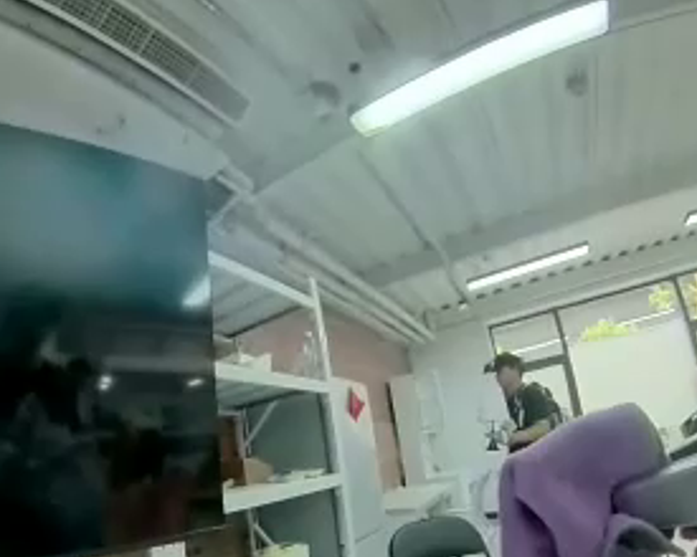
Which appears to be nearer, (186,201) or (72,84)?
(186,201)

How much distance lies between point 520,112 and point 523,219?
4.315 feet

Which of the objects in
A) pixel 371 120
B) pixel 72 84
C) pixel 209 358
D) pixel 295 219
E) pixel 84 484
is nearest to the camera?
pixel 84 484

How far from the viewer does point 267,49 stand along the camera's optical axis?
1.798 metres

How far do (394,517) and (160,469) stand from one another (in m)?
2.126

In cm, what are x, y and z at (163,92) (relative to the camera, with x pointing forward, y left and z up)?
(154.1, 74.4, 84.7)

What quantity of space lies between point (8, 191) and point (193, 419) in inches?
19.24

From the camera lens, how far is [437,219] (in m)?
3.497

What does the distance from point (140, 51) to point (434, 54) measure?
1413 millimetres

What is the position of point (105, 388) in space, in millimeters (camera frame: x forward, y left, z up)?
(478, 361, -150)

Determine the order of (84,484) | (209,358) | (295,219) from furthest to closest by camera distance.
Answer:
(295,219), (209,358), (84,484)

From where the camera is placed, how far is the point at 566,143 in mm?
2882

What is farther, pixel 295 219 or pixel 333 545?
pixel 295 219

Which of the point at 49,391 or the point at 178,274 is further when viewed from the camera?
the point at 178,274

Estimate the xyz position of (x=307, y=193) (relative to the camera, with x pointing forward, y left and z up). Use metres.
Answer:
(2.827, 0.278, 0.614)

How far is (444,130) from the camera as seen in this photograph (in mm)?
2613

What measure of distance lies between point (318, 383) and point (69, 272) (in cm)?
127.4

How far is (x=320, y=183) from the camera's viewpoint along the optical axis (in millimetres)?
2778

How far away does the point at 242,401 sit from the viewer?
176.3 cm

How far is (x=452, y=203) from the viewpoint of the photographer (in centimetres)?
334.9

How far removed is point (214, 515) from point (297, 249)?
2.260 meters

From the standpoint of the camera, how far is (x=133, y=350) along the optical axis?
535mm

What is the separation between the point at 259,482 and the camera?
1.364 m
